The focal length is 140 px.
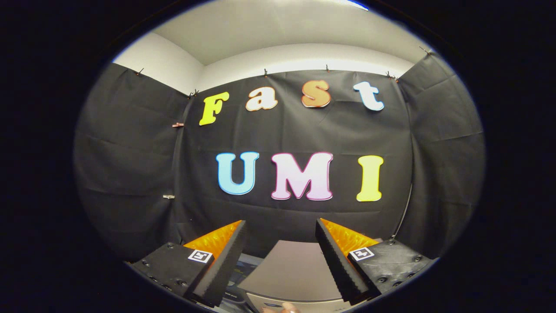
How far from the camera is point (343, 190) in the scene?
0.734m

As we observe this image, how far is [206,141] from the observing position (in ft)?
3.337

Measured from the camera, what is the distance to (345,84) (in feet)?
2.650

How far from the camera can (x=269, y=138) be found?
2.924 feet

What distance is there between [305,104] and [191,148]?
3.260 feet

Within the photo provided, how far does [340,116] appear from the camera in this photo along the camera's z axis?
0.796 m

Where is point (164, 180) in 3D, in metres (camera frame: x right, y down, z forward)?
(-1.005, 0.174, 0.904)

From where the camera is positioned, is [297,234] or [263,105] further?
[263,105]

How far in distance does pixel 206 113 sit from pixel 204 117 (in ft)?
0.133

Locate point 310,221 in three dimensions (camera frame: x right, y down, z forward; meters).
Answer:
(0.165, 0.397, 0.753)

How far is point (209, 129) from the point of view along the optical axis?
1028 millimetres

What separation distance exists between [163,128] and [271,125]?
99.1 cm

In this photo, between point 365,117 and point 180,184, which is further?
point 180,184

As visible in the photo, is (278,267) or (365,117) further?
(365,117)

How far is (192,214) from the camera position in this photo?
0.961 metres

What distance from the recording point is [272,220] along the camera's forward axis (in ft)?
2.650

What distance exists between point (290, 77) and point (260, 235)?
4.348ft
